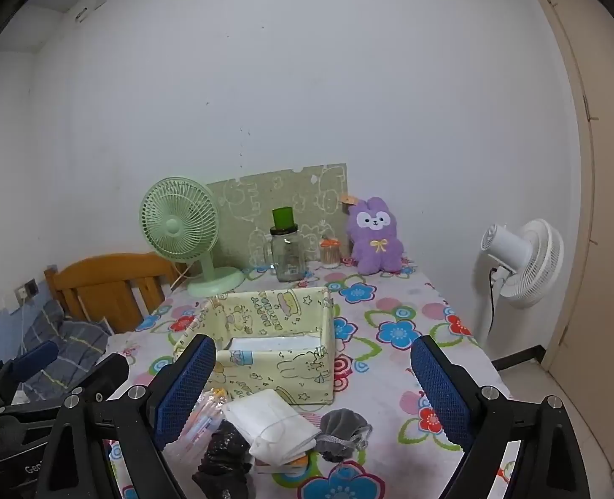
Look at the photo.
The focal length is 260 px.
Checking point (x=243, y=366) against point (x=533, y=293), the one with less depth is point (x=243, y=366).
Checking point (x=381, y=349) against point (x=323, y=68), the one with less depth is point (x=381, y=349).
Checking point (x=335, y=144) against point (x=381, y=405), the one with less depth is point (x=381, y=405).
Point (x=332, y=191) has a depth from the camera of 75 centimeters.
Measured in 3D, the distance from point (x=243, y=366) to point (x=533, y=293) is 75 centimeters.
